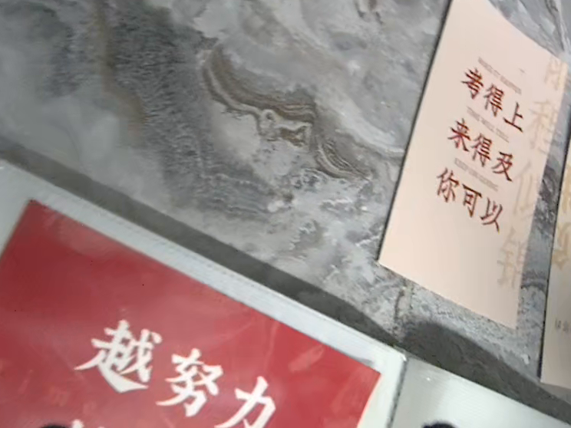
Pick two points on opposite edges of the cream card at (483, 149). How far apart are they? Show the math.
Physical size ~ 14.1 cm
Edge pixels: (445, 297), (516, 29)
Size in the image = sqrt((516 - 445)**2 + (297 - 29)**2) = 277 px
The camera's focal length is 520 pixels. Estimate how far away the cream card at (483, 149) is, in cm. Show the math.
Distance from the camera = focal length * physical size / size in the image = 520 * 14.1 / 277 = 26.5 cm
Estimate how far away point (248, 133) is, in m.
0.20
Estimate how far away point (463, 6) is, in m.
0.26
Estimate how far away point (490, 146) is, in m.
0.27
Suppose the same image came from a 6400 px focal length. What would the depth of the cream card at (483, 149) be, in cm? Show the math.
Distance from the camera = focal length * physical size / size in the image = 6400 * 14.1 / 277 = 325.8 cm
